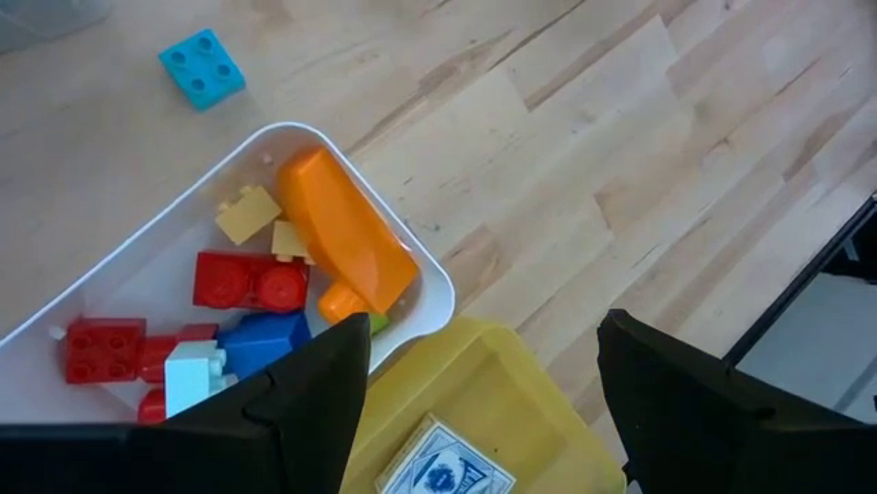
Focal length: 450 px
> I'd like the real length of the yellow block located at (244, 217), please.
3.1 centimeters
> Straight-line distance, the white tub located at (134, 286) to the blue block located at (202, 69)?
13.1 centimeters
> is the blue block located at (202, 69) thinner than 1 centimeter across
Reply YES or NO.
NO
